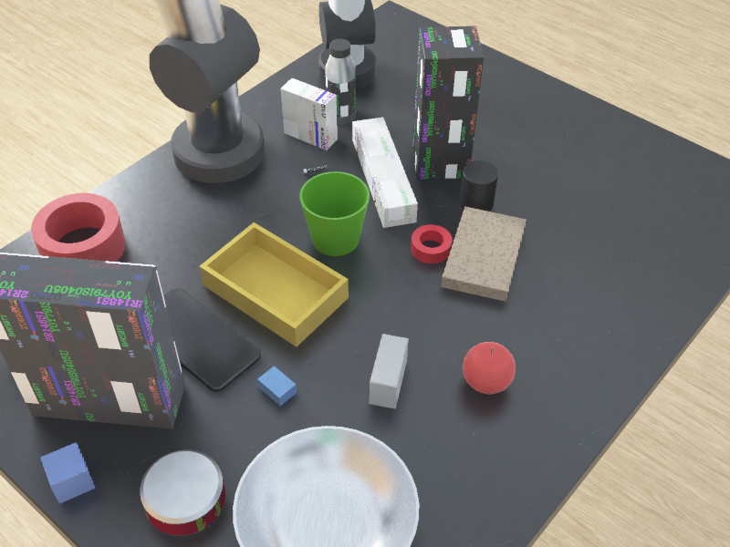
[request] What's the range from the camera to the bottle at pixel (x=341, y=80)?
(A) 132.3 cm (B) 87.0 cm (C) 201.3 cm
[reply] A
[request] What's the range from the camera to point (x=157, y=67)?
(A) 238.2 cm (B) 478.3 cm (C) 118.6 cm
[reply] C
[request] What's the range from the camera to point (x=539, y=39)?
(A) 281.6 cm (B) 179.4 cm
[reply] A
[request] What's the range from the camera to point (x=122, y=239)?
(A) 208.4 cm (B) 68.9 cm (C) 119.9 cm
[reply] C
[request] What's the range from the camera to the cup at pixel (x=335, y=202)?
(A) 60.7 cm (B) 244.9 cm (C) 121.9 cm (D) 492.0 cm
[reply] C
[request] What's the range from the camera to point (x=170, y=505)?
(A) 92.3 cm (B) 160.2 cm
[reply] A
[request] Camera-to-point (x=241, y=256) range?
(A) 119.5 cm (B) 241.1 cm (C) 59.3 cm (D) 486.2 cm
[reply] A
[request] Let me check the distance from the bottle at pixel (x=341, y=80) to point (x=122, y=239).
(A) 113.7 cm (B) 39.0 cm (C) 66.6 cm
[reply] B
